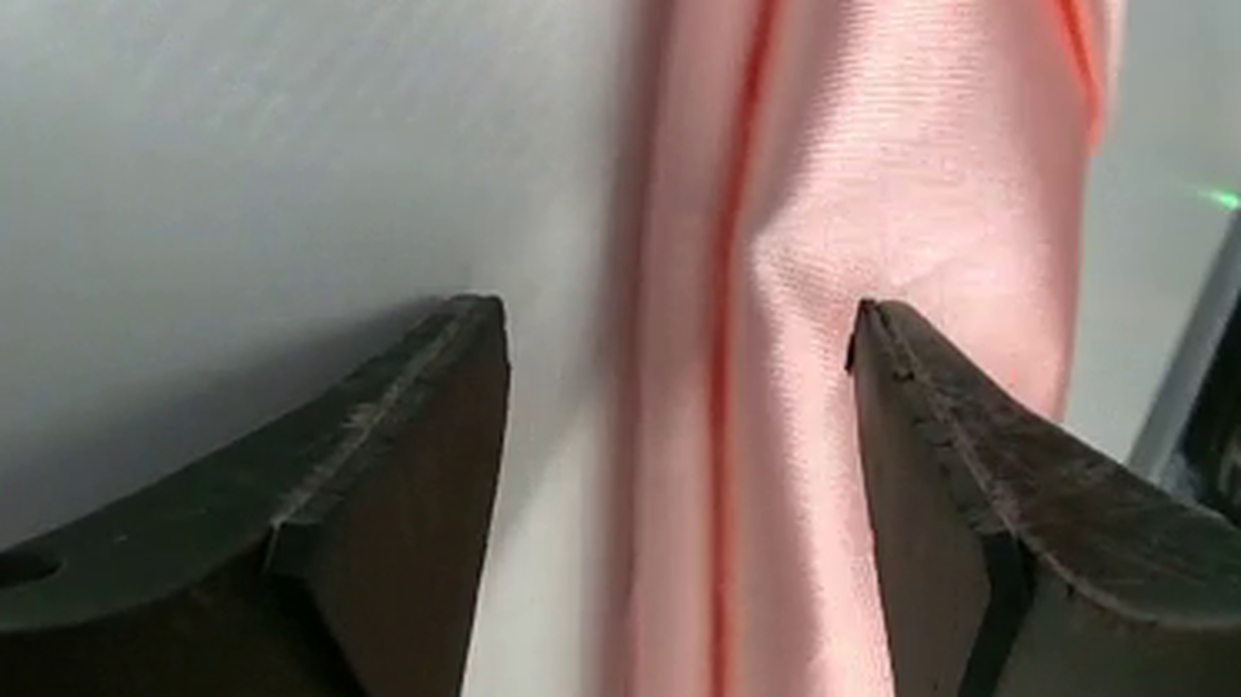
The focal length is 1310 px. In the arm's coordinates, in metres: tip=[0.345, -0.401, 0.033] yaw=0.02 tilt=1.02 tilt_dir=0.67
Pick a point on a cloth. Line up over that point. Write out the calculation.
Cloth: at (892, 31)
Where the gripper would land: (573, 282)
Offset right in the picture ≈ 0.027 m
Offset up in the picture ≈ 0.029 m
Picture right, in the arm's axes = (cos(yaw), sin(yaw)) = (cos(0.02), sin(0.02)) = (1.000, 0.020)
Picture up, in the arm's axes = (-sin(yaw), cos(yaw)) = (-0.020, 1.000)
Move = offset right × picture right + offset up × picture up = 0.027 × (1.000, 0.020) + 0.029 × (-0.020, 1.000) = (0.026, 0.030) m
New position = tip + move = (0.345, -0.401) + (0.026, 0.030) = (0.371, -0.371) m
Distance to move = √(0.026² + 0.030²) = 0.040 m
Lined up already (within 0.02 m)? 0.040 ≥ 0.02, so no
